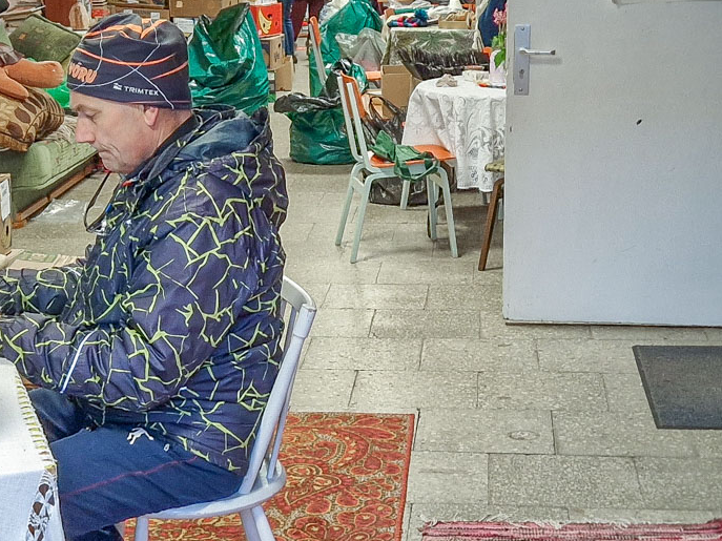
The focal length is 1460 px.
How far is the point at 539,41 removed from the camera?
15.3 ft

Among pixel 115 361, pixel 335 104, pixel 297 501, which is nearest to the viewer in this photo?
pixel 115 361

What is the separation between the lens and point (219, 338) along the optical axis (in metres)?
2.40

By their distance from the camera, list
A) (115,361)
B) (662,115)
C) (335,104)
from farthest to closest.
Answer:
(335,104)
(662,115)
(115,361)

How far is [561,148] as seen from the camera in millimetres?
4781

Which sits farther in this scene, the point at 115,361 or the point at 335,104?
the point at 335,104

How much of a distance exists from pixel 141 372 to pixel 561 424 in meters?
2.02

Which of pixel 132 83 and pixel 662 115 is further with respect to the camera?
pixel 662 115

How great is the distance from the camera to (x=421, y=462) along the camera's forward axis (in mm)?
3871

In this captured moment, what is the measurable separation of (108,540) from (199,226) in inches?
28.8

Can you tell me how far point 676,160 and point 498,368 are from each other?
0.87 m

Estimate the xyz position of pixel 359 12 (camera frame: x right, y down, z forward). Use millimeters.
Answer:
(-13, -1326, 7562)

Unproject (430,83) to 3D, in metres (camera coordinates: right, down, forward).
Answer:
(0.28, -0.77, 6.06)

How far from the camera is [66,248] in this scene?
6099 mm

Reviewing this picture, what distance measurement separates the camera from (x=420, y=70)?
673 centimetres

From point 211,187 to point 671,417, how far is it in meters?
2.13

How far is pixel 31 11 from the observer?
7.33 metres

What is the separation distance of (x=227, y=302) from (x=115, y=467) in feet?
1.11

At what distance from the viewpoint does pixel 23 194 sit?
20.6 feet

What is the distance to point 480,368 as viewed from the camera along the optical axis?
4.63 meters

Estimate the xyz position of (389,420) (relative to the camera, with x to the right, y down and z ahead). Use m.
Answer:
(0.08, 0.43, 4.18)

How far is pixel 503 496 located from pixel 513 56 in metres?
1.61
